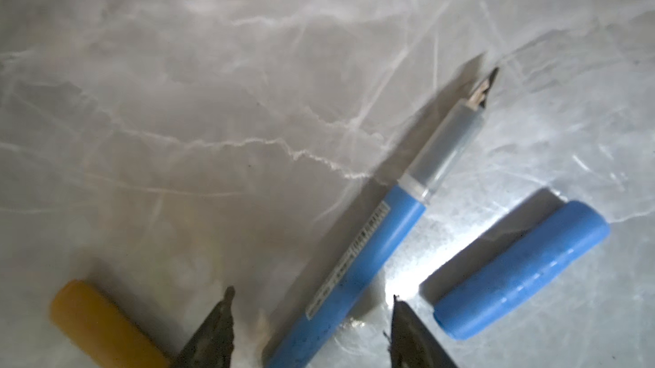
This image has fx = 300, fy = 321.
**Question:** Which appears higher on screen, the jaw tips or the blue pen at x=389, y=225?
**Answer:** The blue pen at x=389, y=225.

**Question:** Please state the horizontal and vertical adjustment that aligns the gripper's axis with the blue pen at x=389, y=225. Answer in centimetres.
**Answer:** Right: 2.5 centimetres; up: 2.6 centimetres.

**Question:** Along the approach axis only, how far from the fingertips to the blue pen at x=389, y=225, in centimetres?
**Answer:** ~1.3 centimetres.

